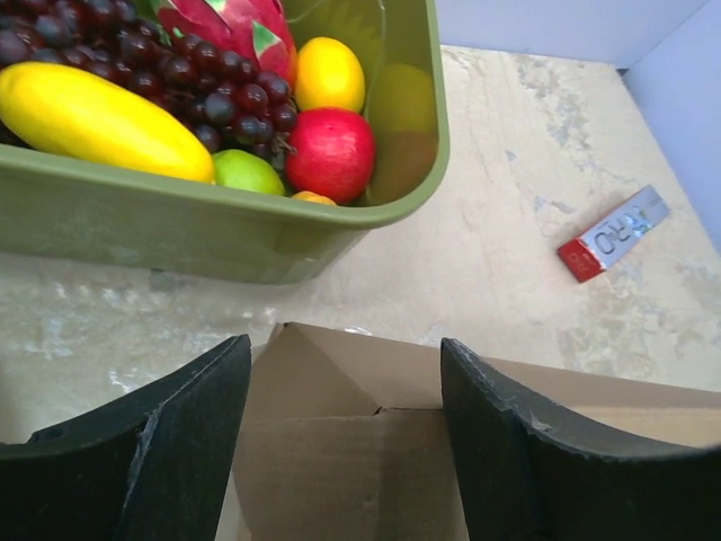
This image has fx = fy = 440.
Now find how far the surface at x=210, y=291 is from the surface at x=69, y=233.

About 11.2 centimetres apart.

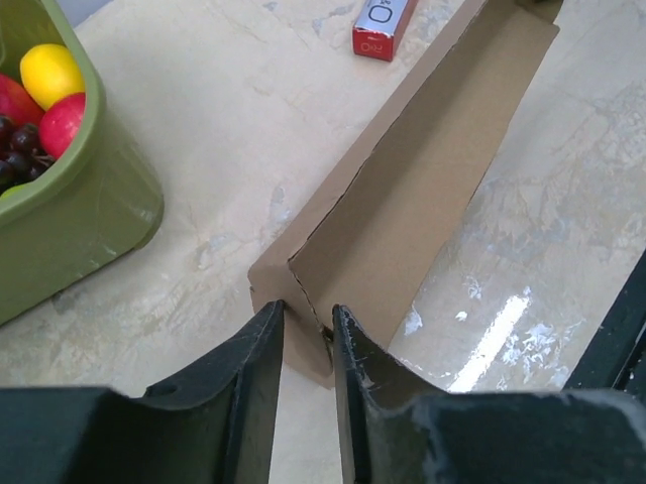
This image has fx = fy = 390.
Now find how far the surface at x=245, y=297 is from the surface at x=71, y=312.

About 17.4 centimetres apart.

